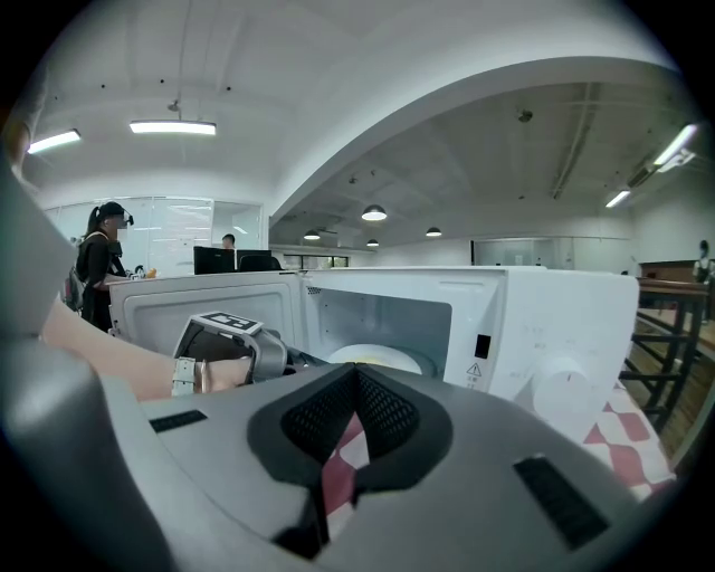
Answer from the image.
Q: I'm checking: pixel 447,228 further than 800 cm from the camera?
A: No.
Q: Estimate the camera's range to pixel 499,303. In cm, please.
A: About 11.1 cm.
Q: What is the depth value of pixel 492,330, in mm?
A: Its depth is about 121 mm.
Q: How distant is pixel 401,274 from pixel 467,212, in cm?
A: Looks like 605.3 cm.
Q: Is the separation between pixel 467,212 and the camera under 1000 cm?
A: Yes.
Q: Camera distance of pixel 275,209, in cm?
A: Close to 278.3 cm.
